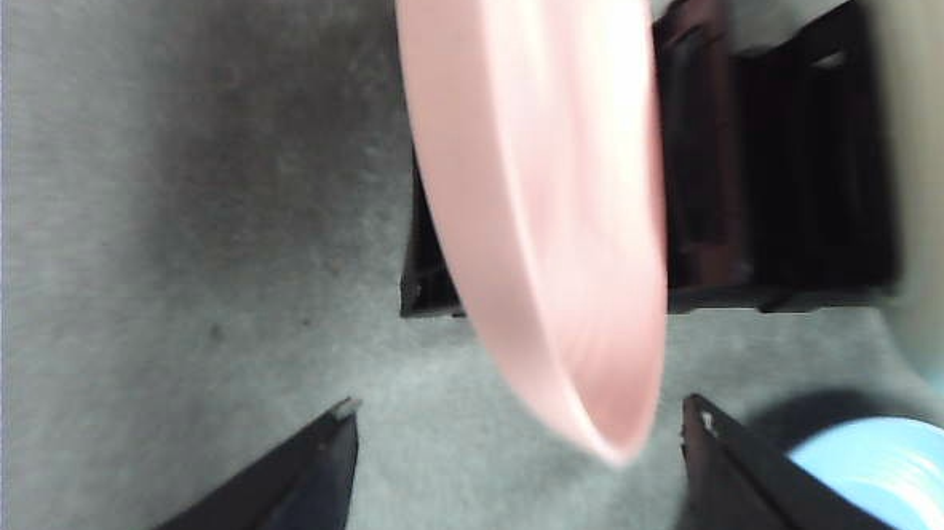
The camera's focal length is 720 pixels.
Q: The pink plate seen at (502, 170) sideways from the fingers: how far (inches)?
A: left by 0.2
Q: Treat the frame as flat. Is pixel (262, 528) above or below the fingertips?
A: below
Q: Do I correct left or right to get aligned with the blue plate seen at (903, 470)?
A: right
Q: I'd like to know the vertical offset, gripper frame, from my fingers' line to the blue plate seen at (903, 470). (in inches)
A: down by 5.4
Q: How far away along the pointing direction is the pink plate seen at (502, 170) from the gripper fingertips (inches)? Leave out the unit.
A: 0.6
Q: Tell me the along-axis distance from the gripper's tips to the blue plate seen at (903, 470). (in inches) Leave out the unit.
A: 6.6
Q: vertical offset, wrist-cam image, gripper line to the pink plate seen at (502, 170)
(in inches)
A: up by 1.6
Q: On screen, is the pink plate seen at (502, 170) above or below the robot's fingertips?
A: above
